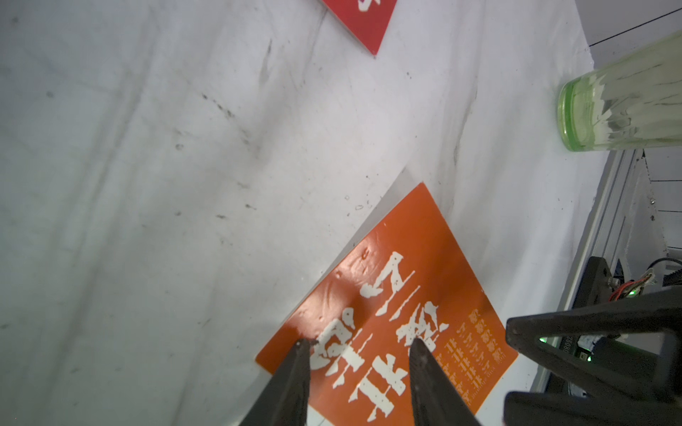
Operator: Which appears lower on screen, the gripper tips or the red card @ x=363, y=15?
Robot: The gripper tips
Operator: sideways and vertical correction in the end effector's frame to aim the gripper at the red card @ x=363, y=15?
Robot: 0.005 m to the right / 0.112 m up
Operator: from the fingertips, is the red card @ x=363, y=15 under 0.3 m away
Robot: Yes
